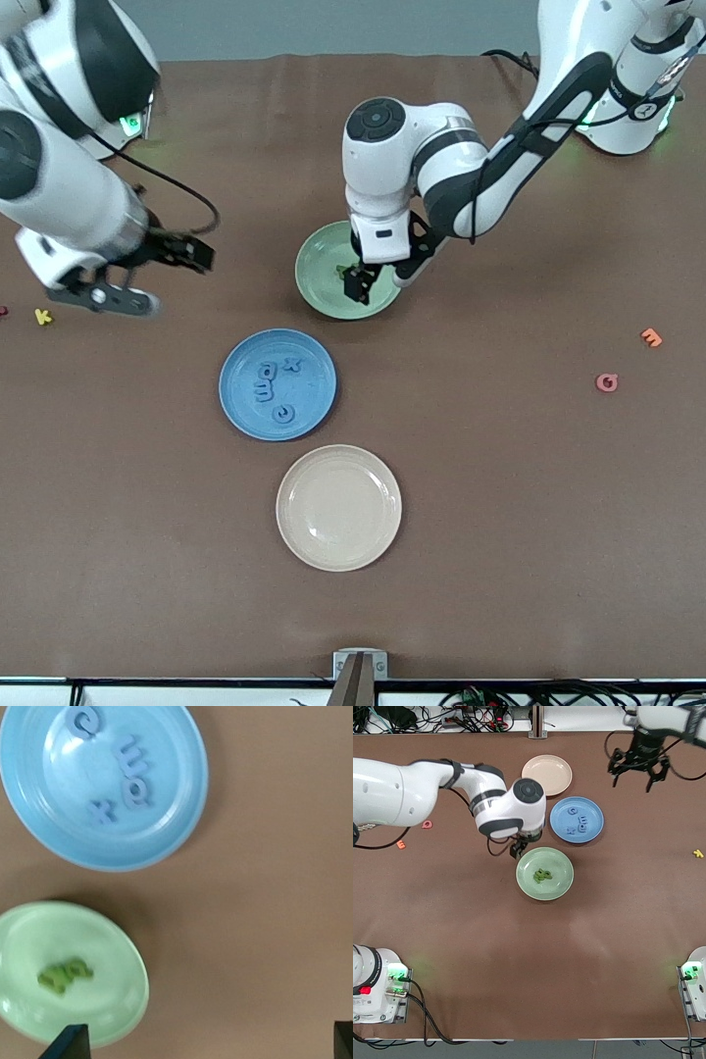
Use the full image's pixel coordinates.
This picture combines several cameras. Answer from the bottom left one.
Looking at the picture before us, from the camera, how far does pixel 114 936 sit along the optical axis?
483mm

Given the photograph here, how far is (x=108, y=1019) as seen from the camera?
0.529 metres

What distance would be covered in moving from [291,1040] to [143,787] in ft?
1.191

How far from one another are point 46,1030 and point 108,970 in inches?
4.64

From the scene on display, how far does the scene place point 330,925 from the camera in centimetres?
45.2

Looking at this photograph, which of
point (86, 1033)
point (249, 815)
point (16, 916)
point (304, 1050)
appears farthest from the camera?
point (304, 1050)

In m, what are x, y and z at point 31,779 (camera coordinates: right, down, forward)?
(-0.141, -0.102, 0.434)

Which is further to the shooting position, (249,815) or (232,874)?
(232,874)

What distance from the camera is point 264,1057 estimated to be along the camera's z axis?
0.539 m

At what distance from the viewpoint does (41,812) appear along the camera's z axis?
1.453 feet

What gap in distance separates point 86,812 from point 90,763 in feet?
0.165

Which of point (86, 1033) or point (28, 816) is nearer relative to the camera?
point (86, 1033)

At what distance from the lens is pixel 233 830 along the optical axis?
1.417ft

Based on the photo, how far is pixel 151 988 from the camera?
52.5 cm

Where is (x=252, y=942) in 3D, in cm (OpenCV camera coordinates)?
(8.9, 7.0, 47.7)

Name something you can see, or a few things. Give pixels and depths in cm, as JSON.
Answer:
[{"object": "small heaped green foam letters", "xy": [67, 973], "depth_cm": 51.2}]

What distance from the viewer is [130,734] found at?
16.05 inches

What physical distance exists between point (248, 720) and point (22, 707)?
20.9 cm
